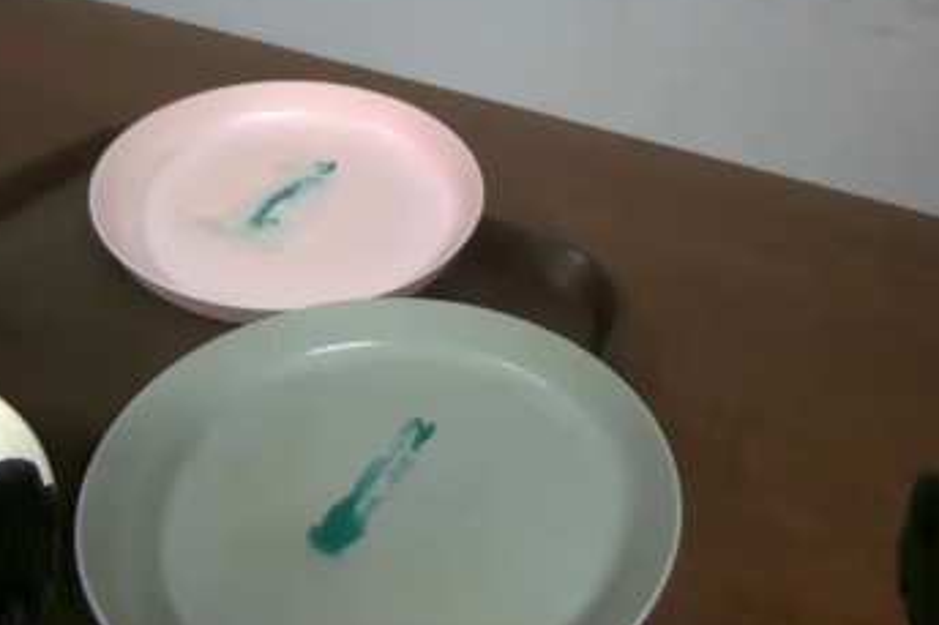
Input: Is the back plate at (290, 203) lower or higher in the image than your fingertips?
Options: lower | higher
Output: higher
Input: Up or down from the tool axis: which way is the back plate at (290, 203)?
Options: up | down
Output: down
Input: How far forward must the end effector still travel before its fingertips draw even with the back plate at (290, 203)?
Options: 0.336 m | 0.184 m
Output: 0.336 m
